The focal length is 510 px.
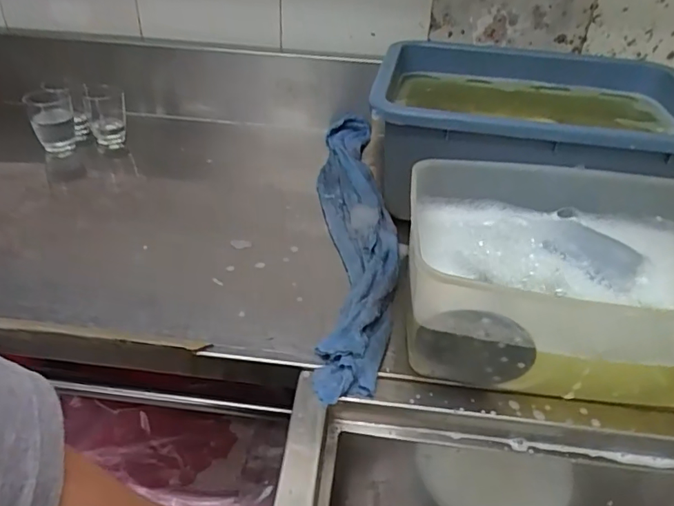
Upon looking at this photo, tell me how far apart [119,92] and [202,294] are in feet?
1.820

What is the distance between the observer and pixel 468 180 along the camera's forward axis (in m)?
0.658

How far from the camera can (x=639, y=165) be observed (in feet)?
2.138

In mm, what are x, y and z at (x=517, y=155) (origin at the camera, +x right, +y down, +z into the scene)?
(238, -129, 678)

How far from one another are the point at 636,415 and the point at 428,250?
0.909ft

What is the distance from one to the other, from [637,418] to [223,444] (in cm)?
59.1

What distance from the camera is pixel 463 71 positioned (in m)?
0.985

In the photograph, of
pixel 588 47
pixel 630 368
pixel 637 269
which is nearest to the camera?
pixel 630 368

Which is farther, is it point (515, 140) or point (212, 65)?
point (212, 65)

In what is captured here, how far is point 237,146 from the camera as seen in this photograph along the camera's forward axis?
112.5 cm

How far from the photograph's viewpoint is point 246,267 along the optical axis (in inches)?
28.03

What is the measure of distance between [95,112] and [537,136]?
0.800 meters

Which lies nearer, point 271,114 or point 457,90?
point 457,90

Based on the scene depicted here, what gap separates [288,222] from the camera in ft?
2.617

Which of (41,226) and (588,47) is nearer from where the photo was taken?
(41,226)

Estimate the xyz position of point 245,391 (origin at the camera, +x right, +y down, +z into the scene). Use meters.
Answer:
(-0.123, 0.186, 0.690)

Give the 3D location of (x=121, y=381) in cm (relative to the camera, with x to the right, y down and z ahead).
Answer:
(-28.9, 17.2, 68.9)

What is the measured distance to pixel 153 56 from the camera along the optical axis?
110.4 centimetres

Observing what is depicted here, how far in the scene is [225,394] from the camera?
690 mm

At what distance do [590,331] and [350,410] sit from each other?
0.819 feet

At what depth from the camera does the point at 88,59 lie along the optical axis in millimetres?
1126

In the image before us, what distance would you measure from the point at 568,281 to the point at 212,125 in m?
0.834

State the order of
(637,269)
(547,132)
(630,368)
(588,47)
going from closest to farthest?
(630,368) → (637,269) → (547,132) → (588,47)
